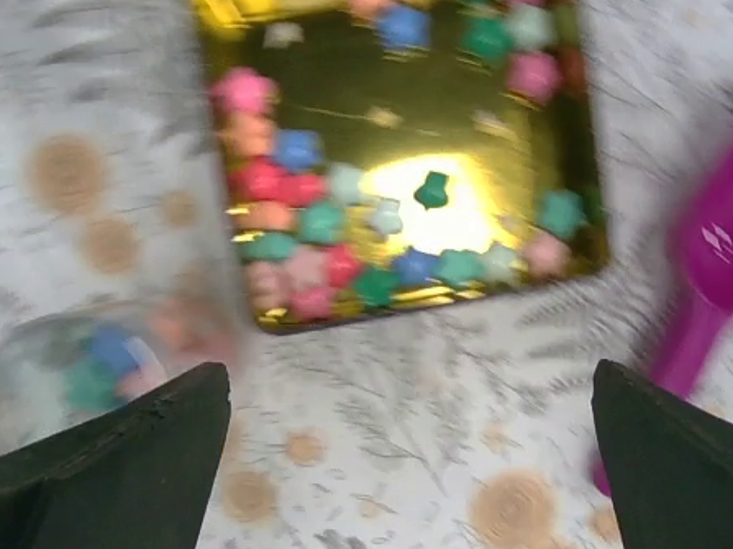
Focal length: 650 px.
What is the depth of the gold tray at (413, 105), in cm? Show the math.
Actual size: about 15.1 cm
Edge pixels: (277, 125), (585, 82)
Size in pixels = sqrt((585 - 277)^2 + (125 - 82)^2) = 311 px
Distance = focal length * actual size / size in pixels = 650 * 15.1 / 311 = 31.6 cm
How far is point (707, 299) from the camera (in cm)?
30.6
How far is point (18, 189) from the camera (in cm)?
32.0
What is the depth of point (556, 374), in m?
0.347
